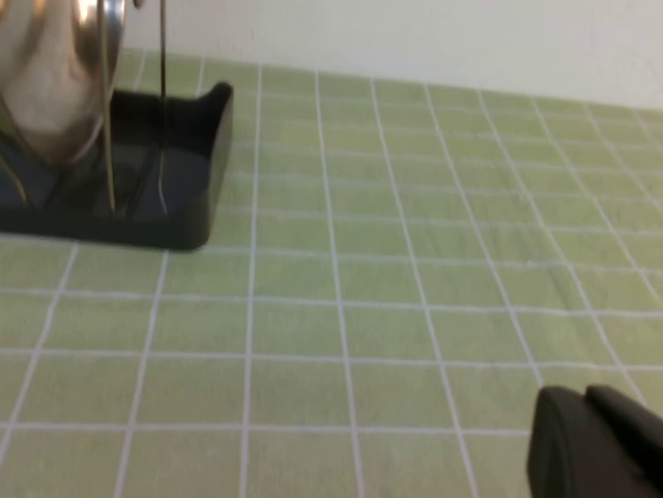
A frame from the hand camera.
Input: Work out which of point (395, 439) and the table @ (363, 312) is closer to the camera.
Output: Point (395, 439)
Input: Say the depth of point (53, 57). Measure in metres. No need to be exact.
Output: 0.34 metres
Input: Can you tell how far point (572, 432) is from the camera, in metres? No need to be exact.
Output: 0.10 metres
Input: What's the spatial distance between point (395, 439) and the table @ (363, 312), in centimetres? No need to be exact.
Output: 8 centimetres
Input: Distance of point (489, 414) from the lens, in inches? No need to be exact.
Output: 13 inches
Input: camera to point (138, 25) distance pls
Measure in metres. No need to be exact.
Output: 0.55 metres
